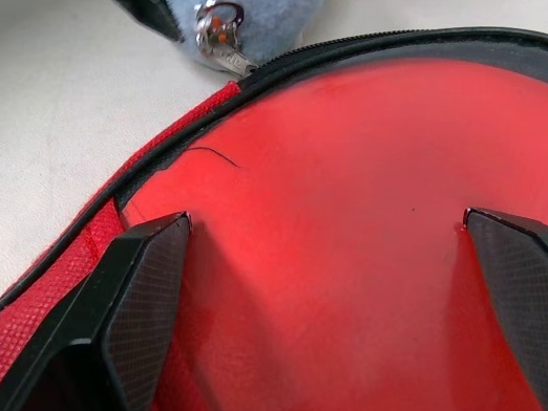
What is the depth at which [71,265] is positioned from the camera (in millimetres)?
104

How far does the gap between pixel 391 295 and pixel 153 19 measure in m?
0.106

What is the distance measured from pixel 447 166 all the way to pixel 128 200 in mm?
88

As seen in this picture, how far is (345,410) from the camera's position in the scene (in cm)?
8.8

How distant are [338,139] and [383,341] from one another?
5.6cm

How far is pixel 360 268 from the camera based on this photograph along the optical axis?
10.2cm

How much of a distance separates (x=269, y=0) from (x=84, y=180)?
88 mm

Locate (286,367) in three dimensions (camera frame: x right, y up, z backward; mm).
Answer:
(3, -36, -92)

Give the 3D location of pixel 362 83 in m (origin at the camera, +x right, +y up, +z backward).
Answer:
(0.027, 0.038, -0.123)

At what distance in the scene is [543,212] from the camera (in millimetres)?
106

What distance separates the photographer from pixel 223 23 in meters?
0.123

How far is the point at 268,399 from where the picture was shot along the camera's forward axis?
8.9 centimetres

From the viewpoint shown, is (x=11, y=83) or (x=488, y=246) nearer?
(x=488, y=246)

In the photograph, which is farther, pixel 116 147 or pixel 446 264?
pixel 116 147

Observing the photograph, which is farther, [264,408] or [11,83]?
[11,83]

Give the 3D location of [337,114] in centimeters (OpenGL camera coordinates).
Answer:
(1.9, 2.7, -12.0)

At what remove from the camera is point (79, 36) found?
0.183 metres

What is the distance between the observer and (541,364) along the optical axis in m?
0.073

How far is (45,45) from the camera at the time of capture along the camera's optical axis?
0.181 m

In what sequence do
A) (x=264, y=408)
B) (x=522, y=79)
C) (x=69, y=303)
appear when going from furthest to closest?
(x=522, y=79) → (x=264, y=408) → (x=69, y=303)

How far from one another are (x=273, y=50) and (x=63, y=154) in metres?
0.086

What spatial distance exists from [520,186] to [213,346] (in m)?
0.091

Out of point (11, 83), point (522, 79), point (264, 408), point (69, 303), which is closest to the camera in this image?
point (69, 303)
